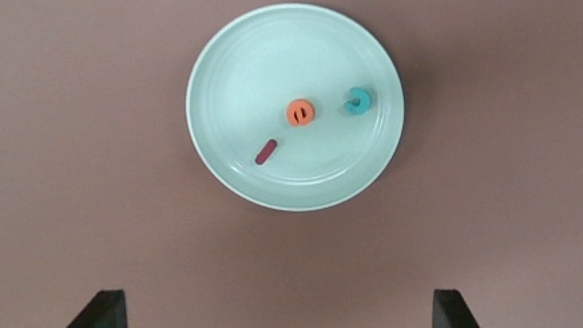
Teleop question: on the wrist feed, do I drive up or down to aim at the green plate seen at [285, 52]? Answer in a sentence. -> The gripper, to aim squarely at the green plate, must move in the image up.
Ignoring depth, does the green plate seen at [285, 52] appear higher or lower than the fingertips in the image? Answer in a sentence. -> In the image, the green plate seen at [285, 52] appears higher than the fingertips.
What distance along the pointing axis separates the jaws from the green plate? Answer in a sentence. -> For the fingertips to be even with the green plate, the arm must advance 31.9 cm.
